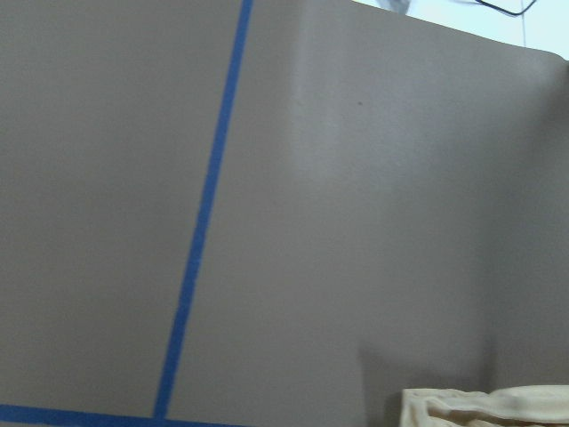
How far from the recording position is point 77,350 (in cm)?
28.0

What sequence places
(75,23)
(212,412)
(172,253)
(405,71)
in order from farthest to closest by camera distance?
1. (405,71)
2. (75,23)
3. (172,253)
4. (212,412)

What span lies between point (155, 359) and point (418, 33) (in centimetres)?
39.3

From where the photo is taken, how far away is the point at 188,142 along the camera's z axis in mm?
338

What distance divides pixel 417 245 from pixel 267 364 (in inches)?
6.40

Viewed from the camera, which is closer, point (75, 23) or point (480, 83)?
point (75, 23)

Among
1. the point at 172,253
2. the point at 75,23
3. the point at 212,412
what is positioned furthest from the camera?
the point at 75,23

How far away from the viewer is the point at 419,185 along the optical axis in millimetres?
378

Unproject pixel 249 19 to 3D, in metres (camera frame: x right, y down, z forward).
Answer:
(-0.033, -0.183, 0.384)

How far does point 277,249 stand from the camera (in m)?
0.33

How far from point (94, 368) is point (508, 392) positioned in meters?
0.32

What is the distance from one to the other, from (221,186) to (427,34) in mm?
275

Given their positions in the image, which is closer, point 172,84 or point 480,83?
point 172,84

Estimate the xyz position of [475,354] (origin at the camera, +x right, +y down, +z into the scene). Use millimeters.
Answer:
(158, 115, 344)

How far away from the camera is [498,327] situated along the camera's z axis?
0.36 metres

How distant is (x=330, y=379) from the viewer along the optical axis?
12.30 inches

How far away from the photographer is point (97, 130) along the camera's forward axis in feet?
1.06

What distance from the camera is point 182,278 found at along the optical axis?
0.31 m

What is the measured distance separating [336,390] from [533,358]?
182mm

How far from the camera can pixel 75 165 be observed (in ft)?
1.02

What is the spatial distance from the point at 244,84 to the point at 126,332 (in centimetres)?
22.3

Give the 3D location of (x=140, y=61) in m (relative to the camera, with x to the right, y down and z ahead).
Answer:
(-0.121, -0.130, 0.347)

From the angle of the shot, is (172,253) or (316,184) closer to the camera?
(172,253)
